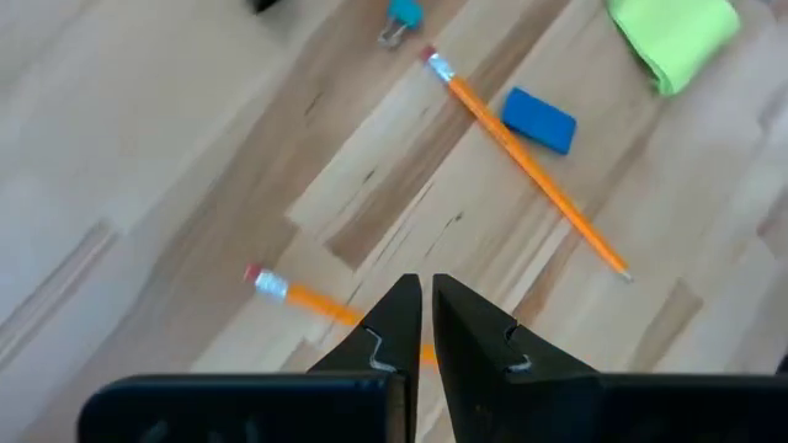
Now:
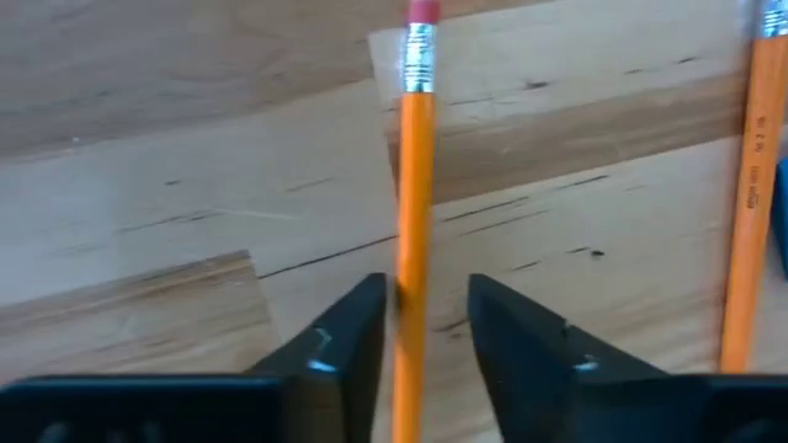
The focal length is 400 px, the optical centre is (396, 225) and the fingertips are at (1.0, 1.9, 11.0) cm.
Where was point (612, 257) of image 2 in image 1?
[467, 214]
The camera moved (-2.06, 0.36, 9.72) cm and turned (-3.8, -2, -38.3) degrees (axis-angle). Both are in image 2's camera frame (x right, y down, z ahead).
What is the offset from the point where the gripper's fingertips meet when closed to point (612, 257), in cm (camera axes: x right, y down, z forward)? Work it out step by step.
Match in image 1: (467, 214)
Lens distortion: small
Without the rotation = (467, 214) rotated by (3.8, 2, 38.3) degrees = (481, 240)
Disparity in x = 481 − 612 = -131 px
Pixels from centre = 481 − 396 = 85 px
Depth = (focal length × move right − pixels from centre × move ahead) / disparity = (400 × (-2.06) − 85 × 9.72) / (-131) = (-824 − 826.2) / (-131) = -1650.2 / (-131) = 12.6 cm
Right of the camera = (x − centre x) × depth / focal length = (612 − 396) × 12.6 / 400 = 6.8 cm
Down from the camera = (y − centre y) × depth / focal length = (257 − 225) × 12.6 / 400 = 1.0 cm
Offset = (right, down, depth) − fingertips = (6.8, 1.0, 12.6) − (1.0, 1.9, 11.0) = (5.8, -0.9, 1.6) cm
Between the fingers? no
